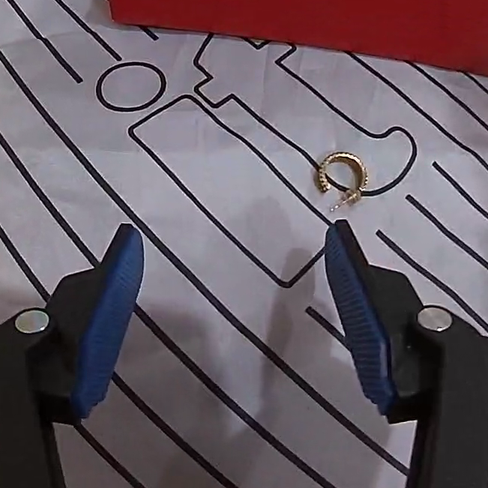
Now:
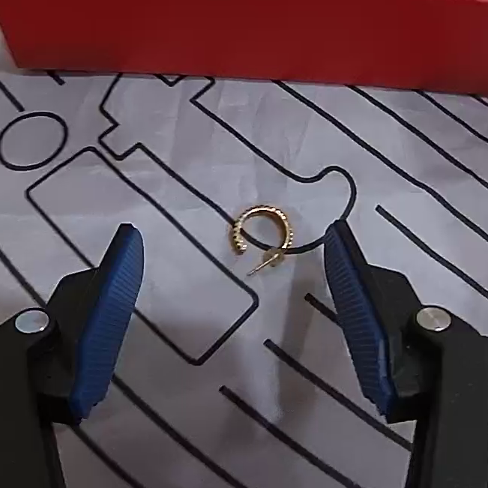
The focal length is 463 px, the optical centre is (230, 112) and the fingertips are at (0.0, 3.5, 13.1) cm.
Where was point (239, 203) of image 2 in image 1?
[322, 150]
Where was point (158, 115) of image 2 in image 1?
[248, 71]
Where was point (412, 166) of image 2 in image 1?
[460, 132]
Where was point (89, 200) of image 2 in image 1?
[190, 141]
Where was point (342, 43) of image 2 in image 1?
[403, 24]
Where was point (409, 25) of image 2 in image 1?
[458, 15]
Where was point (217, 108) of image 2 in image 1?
[299, 69]
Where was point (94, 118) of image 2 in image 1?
[190, 70]
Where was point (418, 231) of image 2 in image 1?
[466, 187]
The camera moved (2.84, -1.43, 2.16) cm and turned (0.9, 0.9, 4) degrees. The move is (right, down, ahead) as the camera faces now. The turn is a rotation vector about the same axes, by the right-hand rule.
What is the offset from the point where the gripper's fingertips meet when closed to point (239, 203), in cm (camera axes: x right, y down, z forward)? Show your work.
Match in image 1: (322, 150)
Lens distortion: small
Corrected for the turn = (322, 150) rotated by (-0.9, -0.9, -4) degrees = (317, 151)
Disparity in x = 317 - 239 = 78 px
Pixels from centre = 317 - 230 = 87 px
Depth = (focal length * move right - pixels from centre * move ahead) / disparity = (463 * 2.84 - 87 * 2.16) / 78 = (1314.92 - 187.92) / 78 = 1127 / 78 = 14.4 cm
Right of the camera = (x - centre x) * depth / focal length = (239 - 230) * 14.4 / 463 = 0.3 cm
Down from the camera = (y - centre y) * depth / focal length = (203 - 112) * 14.4 / 463 = 2.8 cm
Offset = (right, down, depth) - fingertips = (0.3, 2.8, 14.4) - (0.0, 3.5, 13.1) = (0.3, -0.7, 1.3) cm
Is that point where the fingertips would close? maybe
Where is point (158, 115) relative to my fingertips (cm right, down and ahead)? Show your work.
Match in image 1: (248, 71)
Lens distortion: small
Corrected for the turn = (248, 71) rotated by (-0.9, -0.9, -4) degrees = (238, 77)
Disparity in x = 238 - 158 = 80 px
Pixels from centre = 238 - 230 = 8 px
Depth = (focal length * move right - pixels from centre * move ahead) / disparity = (463 * 2.84 - 8 * 2.16) / 80 = (1314.92 - 17.28) / 80 = 1297.64 / 80 = 16.2 cm
Right of the camera = (x - centre x) * depth / focal length = (158 - 230) * 16.2 / 463 = -2.5 cm
Down from the camera = (y - centre y) * depth / focal length = (115 - 112) * 16.2 / 463 = 0.1 cm
Offset = (right, down, depth) - fingertips = (-2.5, 0.1, 16.2) - (0.0, 3.5, 13.1) = (-2.5, -3.4, 3.1) cm
Is that point where the fingertips would close? no
